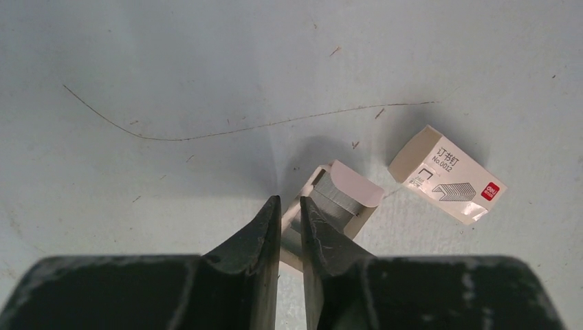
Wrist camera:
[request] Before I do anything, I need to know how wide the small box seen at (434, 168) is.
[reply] 2.9 centimeters
